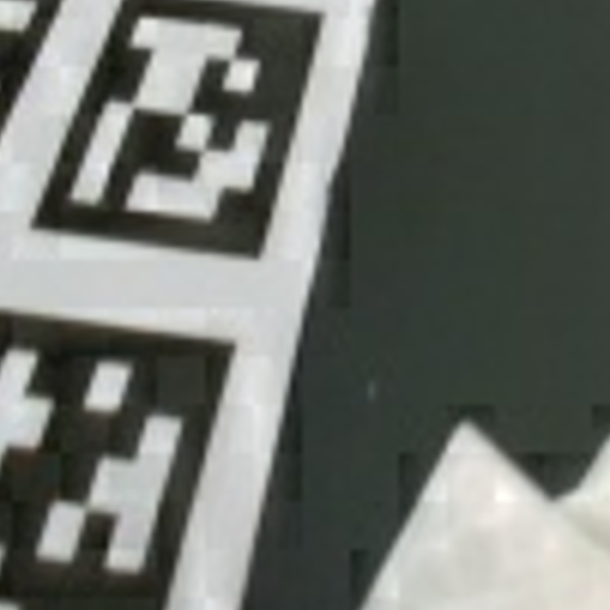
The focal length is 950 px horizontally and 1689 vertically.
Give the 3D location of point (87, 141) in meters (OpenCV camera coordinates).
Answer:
(-0.045, -0.019, 0.211)

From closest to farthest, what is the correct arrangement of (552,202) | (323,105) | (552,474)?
(552,474) → (552,202) → (323,105)

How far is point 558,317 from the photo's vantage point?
170 millimetres

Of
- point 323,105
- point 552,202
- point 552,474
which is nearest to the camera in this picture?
point 552,474

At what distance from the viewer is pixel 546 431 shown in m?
0.160

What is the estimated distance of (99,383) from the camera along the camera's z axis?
0.181m

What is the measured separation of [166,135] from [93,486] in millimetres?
54

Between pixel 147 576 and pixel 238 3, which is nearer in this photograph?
pixel 147 576

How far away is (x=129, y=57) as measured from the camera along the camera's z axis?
0.730 feet

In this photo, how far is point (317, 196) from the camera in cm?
19.4

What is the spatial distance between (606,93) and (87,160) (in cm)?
10.9

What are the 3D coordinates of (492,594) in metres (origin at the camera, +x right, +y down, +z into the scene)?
(0.022, 0.019, 0.109)

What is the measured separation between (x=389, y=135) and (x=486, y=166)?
2.1 cm

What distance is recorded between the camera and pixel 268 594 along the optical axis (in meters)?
0.155

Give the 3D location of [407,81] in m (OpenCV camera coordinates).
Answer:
(0.022, -0.027, 0.205)

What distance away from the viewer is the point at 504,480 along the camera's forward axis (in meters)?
0.115

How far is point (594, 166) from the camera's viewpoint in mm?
185

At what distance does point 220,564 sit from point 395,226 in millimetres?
53

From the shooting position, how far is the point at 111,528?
6.54 inches

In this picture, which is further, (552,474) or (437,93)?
(437,93)

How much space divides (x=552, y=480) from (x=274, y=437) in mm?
48

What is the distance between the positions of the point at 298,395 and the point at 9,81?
0.090 m
